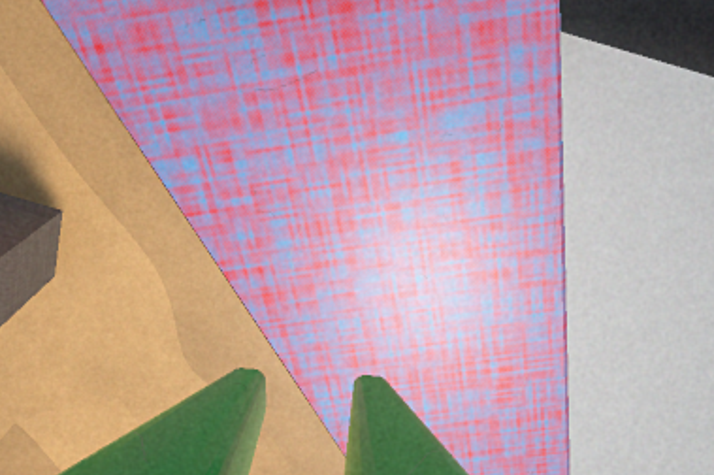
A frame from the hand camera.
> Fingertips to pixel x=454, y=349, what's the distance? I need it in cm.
About 14.3 cm.
